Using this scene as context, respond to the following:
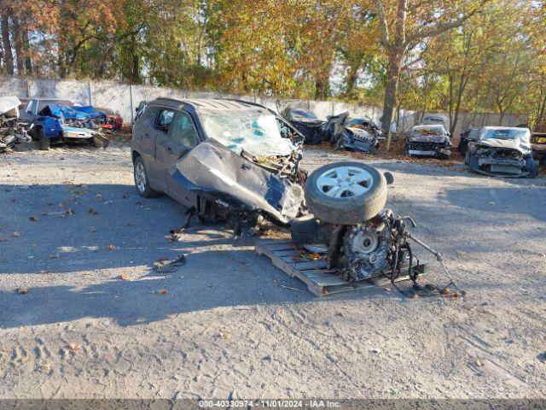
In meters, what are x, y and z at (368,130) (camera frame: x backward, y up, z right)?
(-19.58, 3.28, 4.18)

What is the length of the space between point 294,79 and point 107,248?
27.2 m

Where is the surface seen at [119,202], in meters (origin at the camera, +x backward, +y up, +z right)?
(-8.06, 0.05, -2.79)

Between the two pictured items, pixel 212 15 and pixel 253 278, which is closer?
pixel 253 278

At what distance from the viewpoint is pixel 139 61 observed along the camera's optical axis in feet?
94.8

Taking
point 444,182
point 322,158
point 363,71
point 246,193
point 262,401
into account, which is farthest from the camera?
point 363,71

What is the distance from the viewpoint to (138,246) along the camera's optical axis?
596 cm

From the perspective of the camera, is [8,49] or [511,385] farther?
[8,49]

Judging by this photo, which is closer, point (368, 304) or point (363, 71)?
point (368, 304)

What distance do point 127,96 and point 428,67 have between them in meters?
18.9

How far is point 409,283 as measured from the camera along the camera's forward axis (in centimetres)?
505

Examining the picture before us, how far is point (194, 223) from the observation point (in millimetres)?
6910

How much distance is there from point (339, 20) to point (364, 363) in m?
20.4

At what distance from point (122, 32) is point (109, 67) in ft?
8.04

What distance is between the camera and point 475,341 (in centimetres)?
388

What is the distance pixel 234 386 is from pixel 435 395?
142cm

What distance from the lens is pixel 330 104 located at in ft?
105

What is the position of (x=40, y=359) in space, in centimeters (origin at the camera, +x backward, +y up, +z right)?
(-339, -117, -177)

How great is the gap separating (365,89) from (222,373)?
128ft

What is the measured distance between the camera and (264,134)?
7.00 metres

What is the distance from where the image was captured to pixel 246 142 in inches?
262

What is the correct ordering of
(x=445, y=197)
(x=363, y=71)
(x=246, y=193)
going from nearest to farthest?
(x=246, y=193)
(x=445, y=197)
(x=363, y=71)

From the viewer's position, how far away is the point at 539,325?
4188 millimetres
